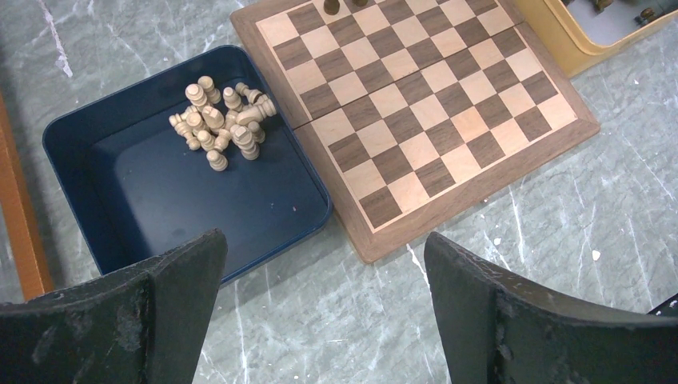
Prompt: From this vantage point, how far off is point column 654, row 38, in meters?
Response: 0.420

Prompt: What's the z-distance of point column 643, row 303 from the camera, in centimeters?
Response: 34.8

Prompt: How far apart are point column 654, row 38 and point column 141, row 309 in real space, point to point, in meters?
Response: 0.593

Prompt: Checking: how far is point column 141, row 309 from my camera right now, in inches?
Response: 3.4

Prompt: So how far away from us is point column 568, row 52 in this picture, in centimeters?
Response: 36.5

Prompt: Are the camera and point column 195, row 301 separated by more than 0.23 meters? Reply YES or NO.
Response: NO

